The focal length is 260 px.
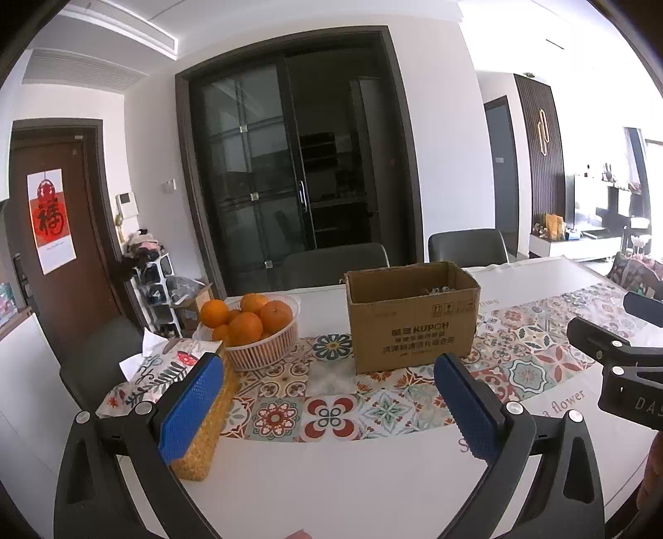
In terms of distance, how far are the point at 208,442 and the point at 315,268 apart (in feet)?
2.19

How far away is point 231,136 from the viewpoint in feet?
4.89

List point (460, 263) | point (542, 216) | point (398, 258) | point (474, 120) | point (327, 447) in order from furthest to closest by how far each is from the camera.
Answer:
1. point (542, 216)
2. point (398, 258)
3. point (474, 120)
4. point (460, 263)
5. point (327, 447)

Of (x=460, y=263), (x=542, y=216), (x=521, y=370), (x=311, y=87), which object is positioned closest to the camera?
(x=521, y=370)

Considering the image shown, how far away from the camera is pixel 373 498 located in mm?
229

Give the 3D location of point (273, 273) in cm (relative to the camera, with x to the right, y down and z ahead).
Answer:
(-41.5, -6.7, 188.3)

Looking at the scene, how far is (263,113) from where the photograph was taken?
1.43 metres

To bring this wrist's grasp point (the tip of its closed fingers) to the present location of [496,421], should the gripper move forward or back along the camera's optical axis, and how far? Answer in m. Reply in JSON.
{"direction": "back", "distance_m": 0.071}

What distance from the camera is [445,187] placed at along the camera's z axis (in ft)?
4.85

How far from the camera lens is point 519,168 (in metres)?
2.21

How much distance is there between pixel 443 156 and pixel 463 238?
845 mm

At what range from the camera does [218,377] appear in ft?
0.34

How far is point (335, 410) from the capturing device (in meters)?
0.39

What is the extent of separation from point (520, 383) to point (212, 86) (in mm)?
2247

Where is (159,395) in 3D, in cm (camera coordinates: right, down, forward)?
(-22.6, 15.2, 26.1)

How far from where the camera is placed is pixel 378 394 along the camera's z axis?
40.5 centimetres

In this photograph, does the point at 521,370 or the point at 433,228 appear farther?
the point at 433,228

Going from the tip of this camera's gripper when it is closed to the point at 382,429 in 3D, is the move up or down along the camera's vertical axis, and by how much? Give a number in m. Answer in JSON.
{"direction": "down", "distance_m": 0.189}

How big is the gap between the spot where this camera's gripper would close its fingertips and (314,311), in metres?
0.59

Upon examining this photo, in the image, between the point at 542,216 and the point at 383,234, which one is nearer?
the point at 383,234

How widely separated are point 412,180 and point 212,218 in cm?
143.3

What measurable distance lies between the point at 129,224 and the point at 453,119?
249.5 centimetres

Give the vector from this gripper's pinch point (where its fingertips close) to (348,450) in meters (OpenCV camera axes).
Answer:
(0.029, 0.208, 0.178)

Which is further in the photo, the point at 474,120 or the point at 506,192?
the point at 506,192

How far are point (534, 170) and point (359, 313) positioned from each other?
10.165ft

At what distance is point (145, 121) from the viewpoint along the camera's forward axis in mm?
1306

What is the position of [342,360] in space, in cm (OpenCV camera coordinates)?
(2.9, 16.1, 50.8)
